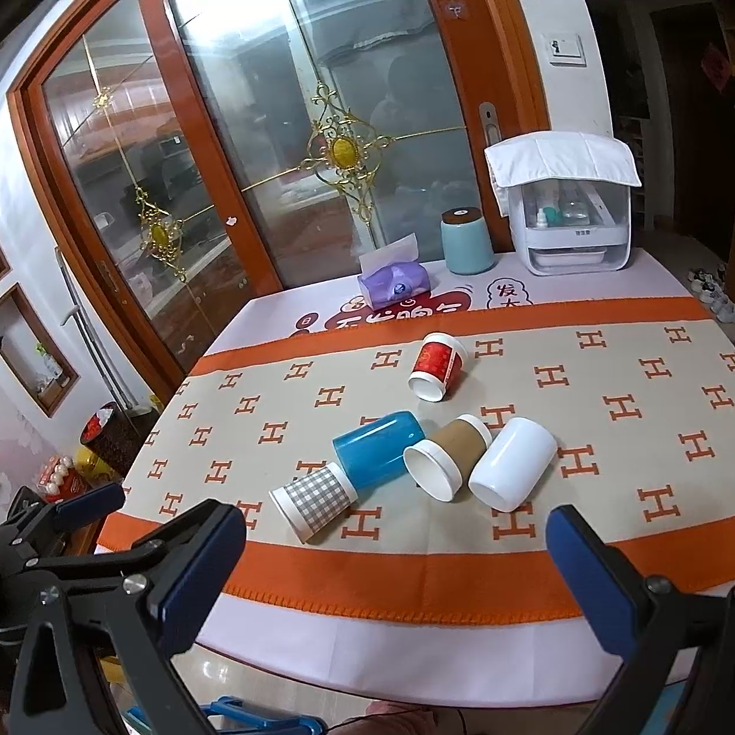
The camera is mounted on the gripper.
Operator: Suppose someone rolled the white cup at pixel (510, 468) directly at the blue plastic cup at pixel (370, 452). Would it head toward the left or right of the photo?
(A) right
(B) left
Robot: B
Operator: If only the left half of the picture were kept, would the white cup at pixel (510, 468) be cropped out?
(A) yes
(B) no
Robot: A
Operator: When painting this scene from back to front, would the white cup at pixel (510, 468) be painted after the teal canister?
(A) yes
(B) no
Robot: A
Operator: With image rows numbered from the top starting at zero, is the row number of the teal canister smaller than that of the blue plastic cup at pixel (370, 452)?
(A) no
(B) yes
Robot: B
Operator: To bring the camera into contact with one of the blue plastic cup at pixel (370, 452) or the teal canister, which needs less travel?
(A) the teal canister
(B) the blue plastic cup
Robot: B
